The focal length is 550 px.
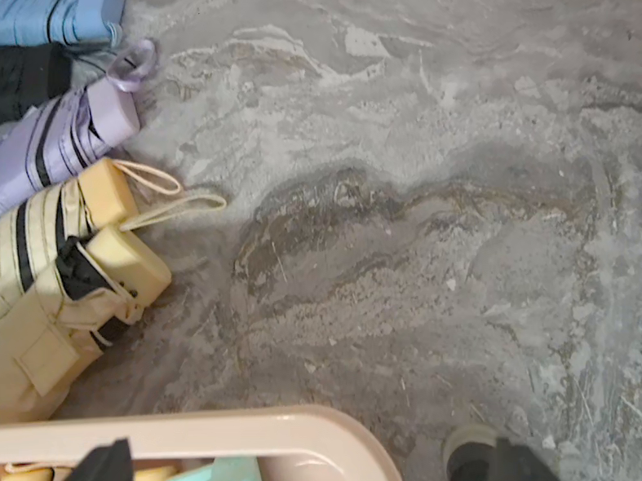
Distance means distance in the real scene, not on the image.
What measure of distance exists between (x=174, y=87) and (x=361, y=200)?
0.176 meters

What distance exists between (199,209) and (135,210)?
47 millimetres

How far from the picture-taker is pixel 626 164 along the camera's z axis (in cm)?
31.1

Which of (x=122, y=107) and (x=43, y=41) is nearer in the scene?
(x=122, y=107)

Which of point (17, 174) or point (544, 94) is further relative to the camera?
point (17, 174)

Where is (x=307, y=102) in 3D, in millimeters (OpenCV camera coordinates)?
(-11, -93, 377)

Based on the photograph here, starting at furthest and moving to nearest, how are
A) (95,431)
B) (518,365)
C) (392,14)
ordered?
1. (392,14)
2. (518,365)
3. (95,431)

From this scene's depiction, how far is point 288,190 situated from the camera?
1.209 ft

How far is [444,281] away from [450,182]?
5.7cm

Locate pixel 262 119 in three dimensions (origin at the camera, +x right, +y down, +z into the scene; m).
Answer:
(-0.043, -0.083, 0.386)

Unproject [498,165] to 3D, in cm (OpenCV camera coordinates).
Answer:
(10.7, -4.4, 33.1)

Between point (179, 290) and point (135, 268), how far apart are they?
0.037 metres

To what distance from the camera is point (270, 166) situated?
0.376 meters

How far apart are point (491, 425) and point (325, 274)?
0.397 ft

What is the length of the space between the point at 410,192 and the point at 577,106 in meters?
0.111

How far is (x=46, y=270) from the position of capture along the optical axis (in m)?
0.355

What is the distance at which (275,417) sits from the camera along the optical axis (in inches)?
8.42

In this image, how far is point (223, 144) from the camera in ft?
1.279

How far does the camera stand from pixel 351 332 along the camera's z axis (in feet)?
1.108

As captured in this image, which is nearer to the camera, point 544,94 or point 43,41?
point 544,94

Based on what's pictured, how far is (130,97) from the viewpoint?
40.9 centimetres

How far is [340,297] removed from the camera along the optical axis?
344mm

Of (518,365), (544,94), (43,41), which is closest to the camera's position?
(518,365)
